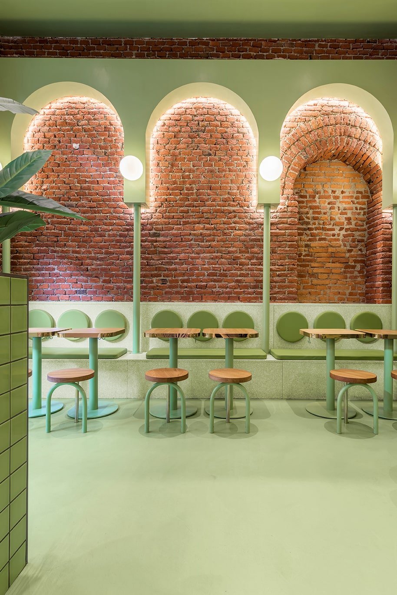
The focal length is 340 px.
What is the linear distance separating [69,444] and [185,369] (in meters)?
1.59

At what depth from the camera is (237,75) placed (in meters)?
4.34

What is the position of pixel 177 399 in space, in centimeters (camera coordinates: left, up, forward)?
(23, -113, 379)

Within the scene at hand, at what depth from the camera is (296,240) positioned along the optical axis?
15.7ft

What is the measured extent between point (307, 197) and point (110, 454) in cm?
430

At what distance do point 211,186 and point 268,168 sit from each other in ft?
3.01

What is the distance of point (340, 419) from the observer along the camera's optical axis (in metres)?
3.02

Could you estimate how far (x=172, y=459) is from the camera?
8.17 ft

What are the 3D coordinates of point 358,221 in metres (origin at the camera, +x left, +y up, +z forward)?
(-2.38, 1.12, 5.05)

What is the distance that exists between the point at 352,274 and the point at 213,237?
84.4 inches

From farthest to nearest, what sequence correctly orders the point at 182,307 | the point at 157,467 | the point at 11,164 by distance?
the point at 182,307
the point at 157,467
the point at 11,164

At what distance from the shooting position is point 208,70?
4340 millimetres

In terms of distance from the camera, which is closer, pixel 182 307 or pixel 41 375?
pixel 41 375

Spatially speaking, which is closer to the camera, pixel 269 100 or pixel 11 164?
pixel 11 164

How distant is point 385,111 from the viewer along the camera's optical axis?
4.38m

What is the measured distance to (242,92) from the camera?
171 inches

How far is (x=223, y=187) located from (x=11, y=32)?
139 inches

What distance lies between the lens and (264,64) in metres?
4.32

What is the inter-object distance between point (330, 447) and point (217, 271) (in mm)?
2723

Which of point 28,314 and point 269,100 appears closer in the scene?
point 28,314

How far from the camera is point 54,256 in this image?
484 centimetres

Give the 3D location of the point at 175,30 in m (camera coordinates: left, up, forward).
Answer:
(0.31, 3.54, 4.52)

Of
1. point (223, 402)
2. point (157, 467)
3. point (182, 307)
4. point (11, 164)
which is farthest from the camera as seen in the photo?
point (182, 307)
